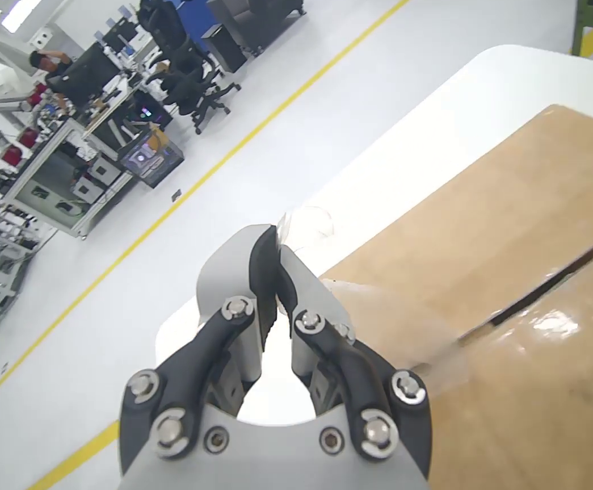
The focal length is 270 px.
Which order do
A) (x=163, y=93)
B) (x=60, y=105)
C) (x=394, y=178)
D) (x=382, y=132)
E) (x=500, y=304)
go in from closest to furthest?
(x=500, y=304), (x=394, y=178), (x=382, y=132), (x=60, y=105), (x=163, y=93)

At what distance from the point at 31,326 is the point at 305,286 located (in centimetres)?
392.4

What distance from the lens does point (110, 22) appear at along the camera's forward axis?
4069mm

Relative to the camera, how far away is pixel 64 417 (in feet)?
5.214

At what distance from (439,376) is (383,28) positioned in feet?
8.834

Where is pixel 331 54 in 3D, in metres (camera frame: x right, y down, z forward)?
(0.300, -1.621, 2.310)

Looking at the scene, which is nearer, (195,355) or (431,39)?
(195,355)

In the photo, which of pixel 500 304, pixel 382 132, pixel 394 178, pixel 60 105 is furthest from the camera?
pixel 60 105

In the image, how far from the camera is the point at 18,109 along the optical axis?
2.551 m

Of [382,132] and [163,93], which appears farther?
[163,93]

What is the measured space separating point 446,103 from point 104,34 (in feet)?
19.515

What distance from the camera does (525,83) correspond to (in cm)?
47.5

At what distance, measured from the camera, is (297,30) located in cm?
301.9

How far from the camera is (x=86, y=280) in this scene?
2.434m

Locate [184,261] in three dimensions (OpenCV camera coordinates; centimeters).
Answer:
(-76.3, 11.2, 180.3)

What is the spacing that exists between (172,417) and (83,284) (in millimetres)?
3148

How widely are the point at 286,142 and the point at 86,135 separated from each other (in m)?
2.050

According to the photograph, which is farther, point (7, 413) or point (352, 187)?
point (7, 413)

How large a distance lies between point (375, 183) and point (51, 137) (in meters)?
3.452

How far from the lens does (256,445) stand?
5.9 cm

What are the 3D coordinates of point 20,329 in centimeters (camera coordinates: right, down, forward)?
(-320.5, 98.0, 274.8)

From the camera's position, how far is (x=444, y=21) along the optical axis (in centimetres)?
178.8

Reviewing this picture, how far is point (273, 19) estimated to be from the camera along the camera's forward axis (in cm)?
311.4
